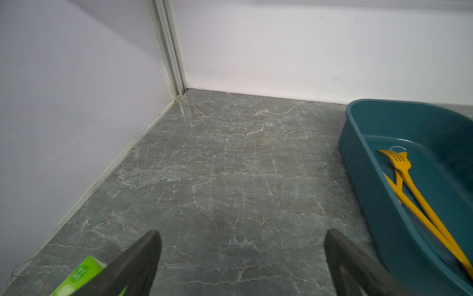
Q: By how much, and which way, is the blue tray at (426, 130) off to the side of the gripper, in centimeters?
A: 29.7 right
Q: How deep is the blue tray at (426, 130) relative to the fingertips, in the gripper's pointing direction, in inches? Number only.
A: 7.1
